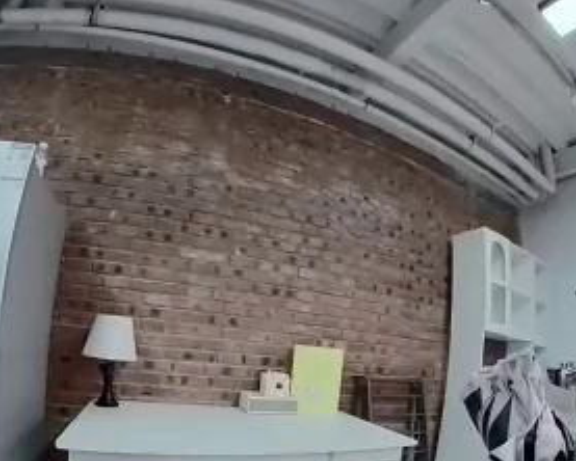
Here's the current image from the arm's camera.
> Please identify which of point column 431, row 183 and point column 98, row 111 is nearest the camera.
Point column 98, row 111.
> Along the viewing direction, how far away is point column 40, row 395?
2.8 feet.
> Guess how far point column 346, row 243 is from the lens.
6.0 feet.
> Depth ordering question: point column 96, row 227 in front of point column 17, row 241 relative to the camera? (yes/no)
No.
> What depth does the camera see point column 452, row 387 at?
5.8 feet.
